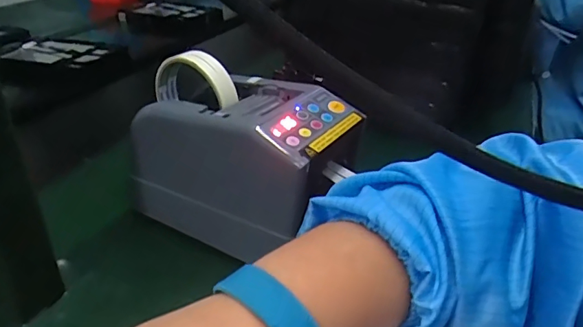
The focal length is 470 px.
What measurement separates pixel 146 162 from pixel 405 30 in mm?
463

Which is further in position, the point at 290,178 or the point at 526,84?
the point at 526,84

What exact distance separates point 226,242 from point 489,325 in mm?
230

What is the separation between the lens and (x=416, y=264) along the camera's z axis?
216 millimetres

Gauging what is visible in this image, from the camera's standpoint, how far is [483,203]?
24.3cm

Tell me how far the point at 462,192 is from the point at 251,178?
165 millimetres

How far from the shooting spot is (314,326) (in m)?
0.195

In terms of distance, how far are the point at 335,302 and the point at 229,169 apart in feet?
0.600

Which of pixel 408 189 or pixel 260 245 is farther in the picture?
pixel 260 245

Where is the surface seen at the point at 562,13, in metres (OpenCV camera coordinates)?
(0.610, -0.339, 1.050)

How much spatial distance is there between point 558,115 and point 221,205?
1.001 metres

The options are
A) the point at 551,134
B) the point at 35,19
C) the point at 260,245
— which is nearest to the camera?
the point at 260,245

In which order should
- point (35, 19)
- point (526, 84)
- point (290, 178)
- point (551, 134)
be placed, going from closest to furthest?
1. point (290, 178)
2. point (526, 84)
3. point (551, 134)
4. point (35, 19)

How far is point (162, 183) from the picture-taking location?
42.3 centimetres

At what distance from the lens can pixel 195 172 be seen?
391 millimetres

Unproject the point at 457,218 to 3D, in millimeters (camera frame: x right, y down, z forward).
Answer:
(84, 27, 234)

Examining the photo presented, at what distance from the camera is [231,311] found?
192 millimetres

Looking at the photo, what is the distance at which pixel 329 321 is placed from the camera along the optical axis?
0.205 metres

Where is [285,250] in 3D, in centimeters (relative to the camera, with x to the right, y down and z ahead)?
(-0.3, 4.3, 23.2)

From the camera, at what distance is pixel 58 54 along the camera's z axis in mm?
914

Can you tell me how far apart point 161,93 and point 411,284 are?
0.310 meters

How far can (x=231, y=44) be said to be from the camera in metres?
1.268

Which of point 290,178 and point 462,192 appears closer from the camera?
point 462,192
